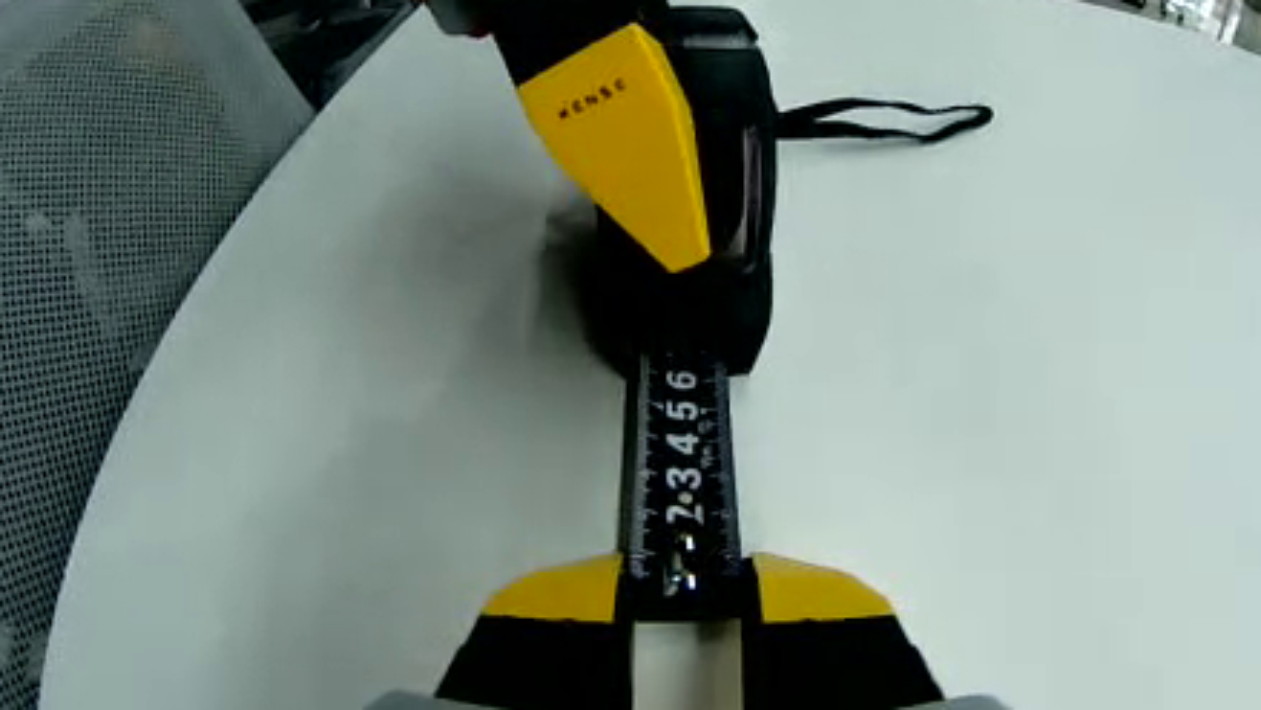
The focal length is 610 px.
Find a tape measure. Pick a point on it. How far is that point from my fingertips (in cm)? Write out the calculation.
Where the fingertips would meet: pixel (712, 548), depth ≈ 12.5 cm
Tape measure: pixel (679, 530), depth ≈ 11.7 cm
Ahead = object depth − fingertip depth = 11.7 − 12.5 = -0.8 cm
Right of the fingertips ≈ -0.7 cm
Down from the fingertips ≈ -0.8 cm
Distance = √(ahead² + right² + down²) = √((-0.8)² + (-0.7)² + (-0.8)²) = 1.3 cm
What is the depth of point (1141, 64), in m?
0.415
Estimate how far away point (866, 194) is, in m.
0.240
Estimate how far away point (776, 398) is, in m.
0.166
